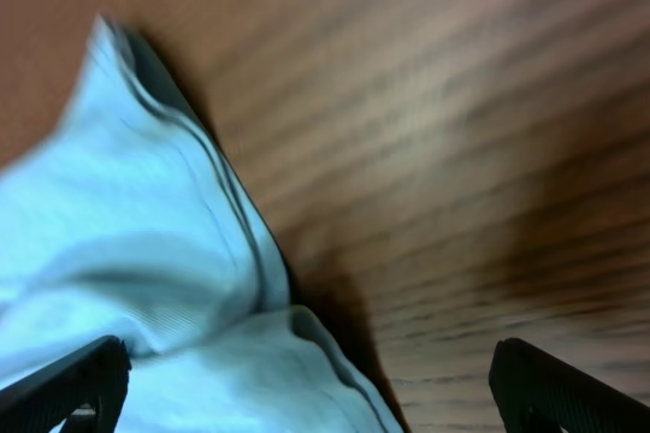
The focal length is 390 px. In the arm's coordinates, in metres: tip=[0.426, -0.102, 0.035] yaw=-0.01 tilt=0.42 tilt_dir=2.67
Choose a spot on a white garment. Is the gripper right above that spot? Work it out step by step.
White garment: at (111, 241)
Where the gripper would land: (353, 292)
Gap right in the image ≈ -0.109 m
Gap up in the image ≈ 0.004 m
Image right, in the arm's axes = (cos(yaw), sin(yaw)) = (cos(-0.01), sin(-0.01)) = (1.000, -0.010)
Image up, in the arm's axes = (-sin(yaw), cos(yaw)) = (0.010, 1.000)
Move = gap right × image right + gap up × image up = -0.109 × (1.000, -0.010) + 0.004 × (0.010, 1.000) = (-0.109, 0.005) m
Target = tip + move = (0.426, -0.102) + (-0.109, 0.005) = (0.317, -0.097) m
Distance to move = √((-0.109)² + 0.005²) = 0.109 m
Lined up (within 0.02 m)? 0.109 ≥ 0.02, so no
